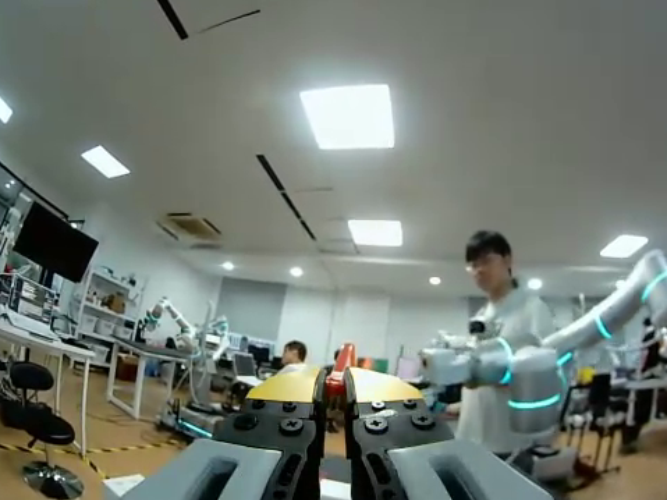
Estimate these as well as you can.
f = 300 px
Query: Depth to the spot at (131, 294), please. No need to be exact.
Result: 4.0 m.
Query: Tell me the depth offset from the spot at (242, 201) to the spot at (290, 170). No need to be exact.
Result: -0.6 m.
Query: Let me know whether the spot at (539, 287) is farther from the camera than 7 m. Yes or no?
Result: No.
